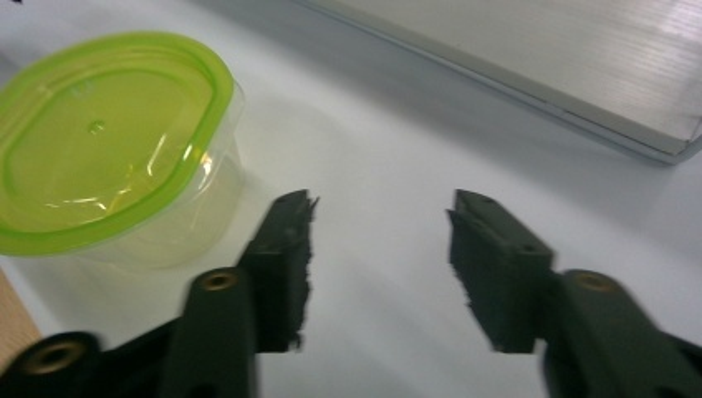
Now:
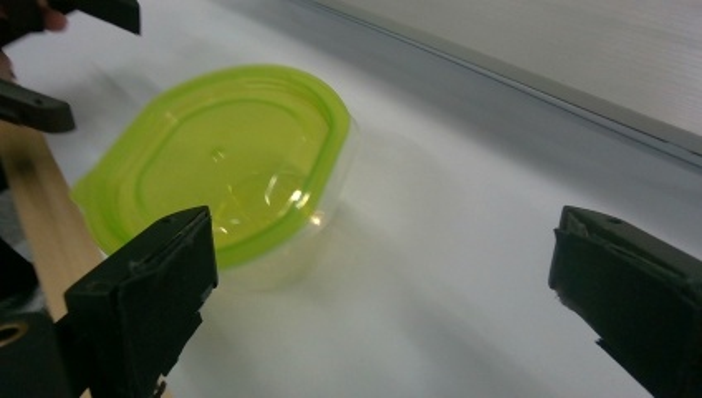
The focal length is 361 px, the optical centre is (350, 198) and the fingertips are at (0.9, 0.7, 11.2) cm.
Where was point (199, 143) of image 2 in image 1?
[76, 116]
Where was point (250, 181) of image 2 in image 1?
[132, 154]
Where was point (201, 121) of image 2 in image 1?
[79, 94]
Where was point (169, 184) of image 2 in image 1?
[43, 162]
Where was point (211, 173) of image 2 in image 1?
[89, 147]
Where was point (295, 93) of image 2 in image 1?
[182, 61]
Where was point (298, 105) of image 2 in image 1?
[185, 73]
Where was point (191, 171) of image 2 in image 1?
[67, 147]
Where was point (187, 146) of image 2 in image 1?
[63, 120]
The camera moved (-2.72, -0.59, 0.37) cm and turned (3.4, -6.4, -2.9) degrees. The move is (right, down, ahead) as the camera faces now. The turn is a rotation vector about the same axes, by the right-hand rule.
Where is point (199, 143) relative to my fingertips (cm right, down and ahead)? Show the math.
Match in image 1: (76, 116)
Lens distortion: small
Without the rotation = (76, 116) rotated by (-3.4, 6.4, 2.9) degrees = (141, 132)
Parallax in x = 141 - 199 = -58 px
Pixels from centre = 141 - 350 = -209 px
Depth = (focal length * move right - pixels from centre * move ahead) / parallax = (361 * (-2.72) - (-209) * 0.37) / (-58) = (-981.92 - (-77.33)) / (-58) = -904.59 / (-58) = 15.6 cm
Right of the camera = (x - centre x) * depth / focal length = (199 - 350) * 15.6 / 361 = -6.5 cm
Down from the camera = (y - centre y) * depth / focal length = (143 - 198) * 15.6 / 361 = -2.4 cm
Offset = (right, down, depth) - fingertips = (-6.5, -2.4, 15.6) - (0.9, 0.7, 11.2) = (-7.4, -3.1, 4.4) cm
If I closed now, would that point be between the fingertips? no
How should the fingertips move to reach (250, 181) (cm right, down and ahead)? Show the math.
Match in image 1: (132, 154)
Lens distortion: small
Without the rotation = (132, 154) rotated by (-3.4, 6.4, 2.9) degrees = (187, 168)
Parallax in x = 187 - 250 = -63 px
Pixels from centre = 187 - 350 = -163 px
Depth = (focal length * move right - pixels from centre * move ahead) / parallax = (361 * (-2.72) - (-163) * 0.37) / (-63) = (-981.92 - (-60.31)) / (-63) = -921.61 / (-63) = 14.6 cm
Right of the camera = (x - centre x) * depth / focal length = (250 - 350) * 14.6 / 361 = -4.0 cm
Down from the camera = (y - centre y) * depth / focal length = (181 - 198) * 14.6 / 361 = -0.7 cm
Offset = (right, down, depth) - fingertips = (-4.0, -0.7, 14.6) - (0.9, 0.7, 11.2) = (-4.9, -1.4, 3.4) cm
If I closed now, would that point be between the fingertips? no
